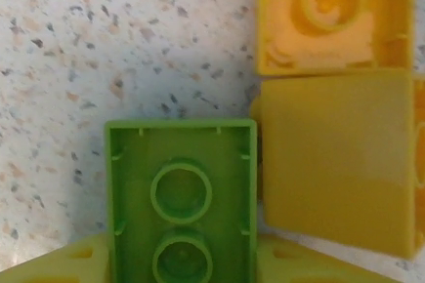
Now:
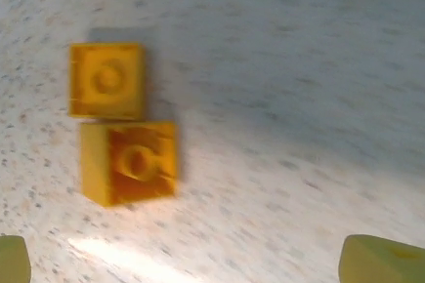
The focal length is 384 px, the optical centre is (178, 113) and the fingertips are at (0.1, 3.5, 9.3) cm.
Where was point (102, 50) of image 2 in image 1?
out of view
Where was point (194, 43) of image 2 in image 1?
out of view
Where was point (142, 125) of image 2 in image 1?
out of view
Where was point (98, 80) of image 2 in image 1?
[307, 3]
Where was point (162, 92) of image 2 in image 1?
[417, 26]
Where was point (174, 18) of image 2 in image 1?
out of view
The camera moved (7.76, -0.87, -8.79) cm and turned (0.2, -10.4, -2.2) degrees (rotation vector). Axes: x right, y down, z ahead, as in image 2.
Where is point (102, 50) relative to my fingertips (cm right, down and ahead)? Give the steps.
Same point in image 1: out of view, so can't triangulate
Estimated depth: about 16.3 cm
Right of the camera = (x - centre x) * depth / focal length = (102 - 178) * 16.3 / 384 = -3.2 cm
Down from the camera = (y - centre y) * depth / focal length = (50 - 113) * 16.3 / 384 = -2.7 cm
Offset = (right, down, depth) - fingertips = (-3.2, -2.7, 16.3) - (0.1, 3.5, 9.3) = (-3.3, -6.2, 7.0) cm
Between the fingers? no
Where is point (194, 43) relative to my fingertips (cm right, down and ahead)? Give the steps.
Same point in image 1: out of view, so can't triangulate
Estimated depth: about 16.2 cm
Right of the camera = (x - centre x) * depth / focal length = (194 - 178) * 16.2 / 384 = 0.7 cm
Down from the camera = (y - centre y) * depth / focal length = (43 - 113) * 16.2 / 384 = -3.0 cm
Offset = (right, down, depth) - fingertips = (0.7, -3.0, 16.2) - (0.1, 3.5, 9.3) = (0.6, -6.5, 6.9) cm
Between the fingers? no
